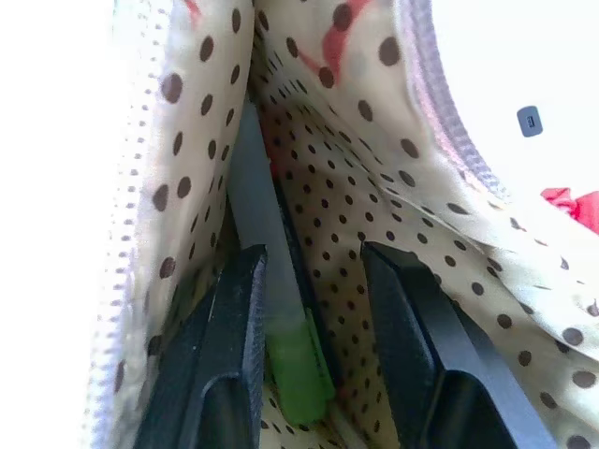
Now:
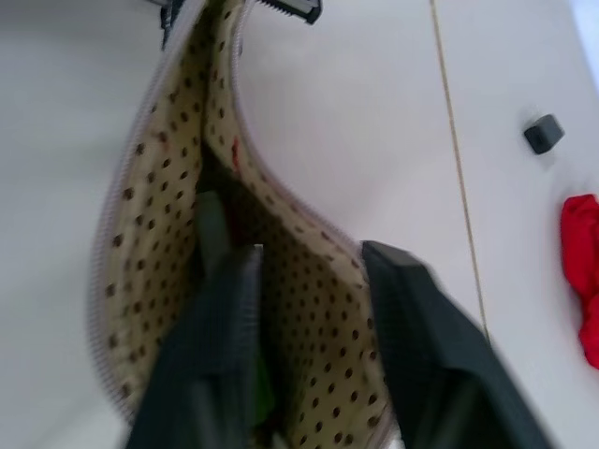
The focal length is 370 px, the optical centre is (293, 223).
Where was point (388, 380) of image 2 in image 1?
on the gripper
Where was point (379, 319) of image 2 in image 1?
on the gripper
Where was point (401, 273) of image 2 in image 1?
on the gripper
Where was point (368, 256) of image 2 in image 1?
on the gripper
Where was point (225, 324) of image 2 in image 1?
on the gripper
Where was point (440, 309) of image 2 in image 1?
on the gripper
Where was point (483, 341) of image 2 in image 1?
on the gripper
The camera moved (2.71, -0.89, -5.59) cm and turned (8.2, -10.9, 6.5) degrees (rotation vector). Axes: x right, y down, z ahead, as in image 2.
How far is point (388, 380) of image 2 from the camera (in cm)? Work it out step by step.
Match in image 1: it moves with the camera, so can't triangulate
Estimated depth ≈ 7.9 cm
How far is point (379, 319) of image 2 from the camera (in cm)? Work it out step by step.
Match in image 1: it moves with the camera, so can't triangulate
Estimated depth ≈ 8.4 cm
